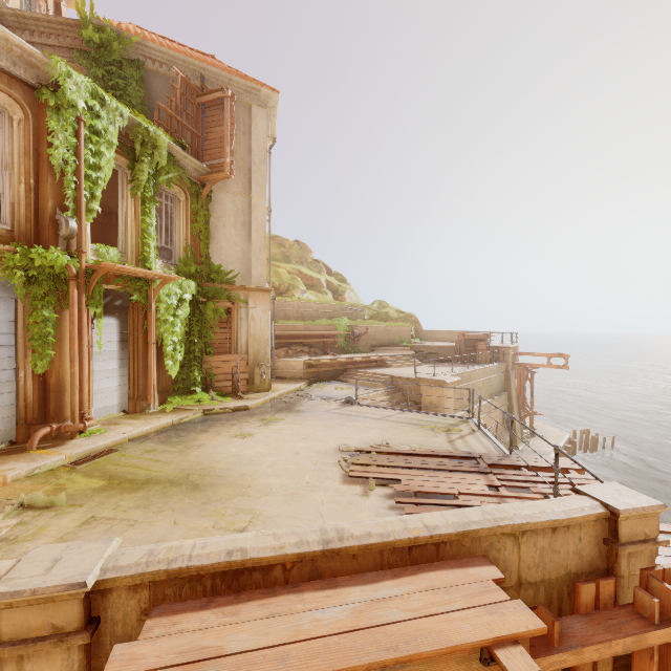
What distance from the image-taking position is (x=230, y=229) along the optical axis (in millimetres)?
14070

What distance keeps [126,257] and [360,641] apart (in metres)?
11.8

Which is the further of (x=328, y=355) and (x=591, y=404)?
(x=591, y=404)

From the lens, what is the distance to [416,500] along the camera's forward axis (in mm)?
5609

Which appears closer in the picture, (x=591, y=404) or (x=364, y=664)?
(x=364, y=664)

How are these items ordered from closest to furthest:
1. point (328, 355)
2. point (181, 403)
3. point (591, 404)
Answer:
point (181, 403) < point (328, 355) < point (591, 404)

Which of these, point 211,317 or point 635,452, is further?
point 635,452

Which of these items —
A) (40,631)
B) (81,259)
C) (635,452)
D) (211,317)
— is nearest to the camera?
(40,631)

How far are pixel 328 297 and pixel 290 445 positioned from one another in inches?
886

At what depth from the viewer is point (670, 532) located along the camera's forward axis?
476 centimetres

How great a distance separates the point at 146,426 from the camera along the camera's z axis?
930cm

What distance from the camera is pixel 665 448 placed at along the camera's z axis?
99.9 feet

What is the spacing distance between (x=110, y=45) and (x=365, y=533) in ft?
53.5

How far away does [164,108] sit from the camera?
37.4ft

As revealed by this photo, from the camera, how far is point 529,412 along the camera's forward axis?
78.0 feet

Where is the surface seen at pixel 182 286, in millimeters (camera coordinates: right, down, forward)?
(-5534, -1769, 12172)

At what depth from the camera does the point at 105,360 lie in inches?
394

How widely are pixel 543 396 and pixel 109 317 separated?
59576 millimetres

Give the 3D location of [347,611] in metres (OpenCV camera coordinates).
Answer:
(0.09, 1.98, 2.40)

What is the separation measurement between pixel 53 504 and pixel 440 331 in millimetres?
28467

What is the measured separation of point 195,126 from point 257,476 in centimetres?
1302

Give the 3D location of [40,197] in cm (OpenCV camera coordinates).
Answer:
(-715, -334, 812)

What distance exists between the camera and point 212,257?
13.7 metres
